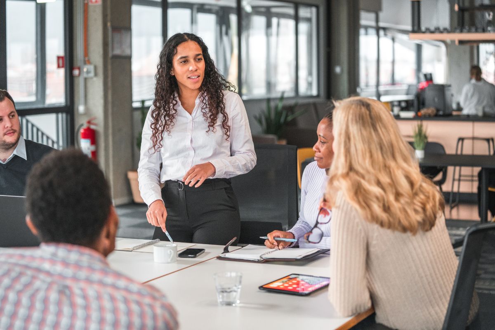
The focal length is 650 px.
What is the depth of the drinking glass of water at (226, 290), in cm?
186.2
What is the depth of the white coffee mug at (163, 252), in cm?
237.9
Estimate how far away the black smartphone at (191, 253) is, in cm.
248.6
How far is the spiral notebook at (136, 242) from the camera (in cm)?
269.7
